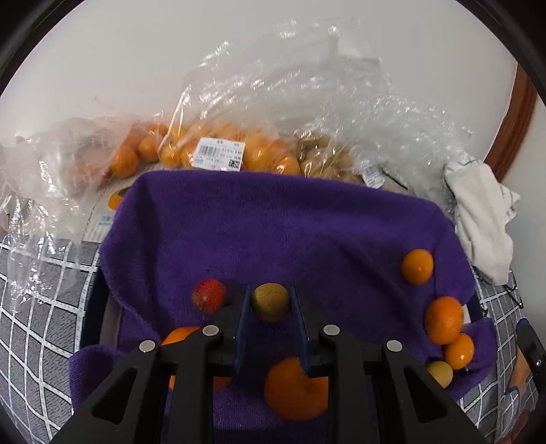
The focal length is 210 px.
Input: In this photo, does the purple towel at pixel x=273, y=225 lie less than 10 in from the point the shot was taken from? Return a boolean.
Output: true
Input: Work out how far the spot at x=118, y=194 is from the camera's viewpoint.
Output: roughly 7.4 in
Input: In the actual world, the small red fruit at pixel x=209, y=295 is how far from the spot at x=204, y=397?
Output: roughly 3.0 in
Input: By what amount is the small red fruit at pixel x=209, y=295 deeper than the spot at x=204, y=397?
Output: roughly 2.9 in
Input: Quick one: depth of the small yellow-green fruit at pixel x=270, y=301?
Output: roughly 4.2 in
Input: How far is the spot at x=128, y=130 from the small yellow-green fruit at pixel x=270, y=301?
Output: roughly 9.6 in
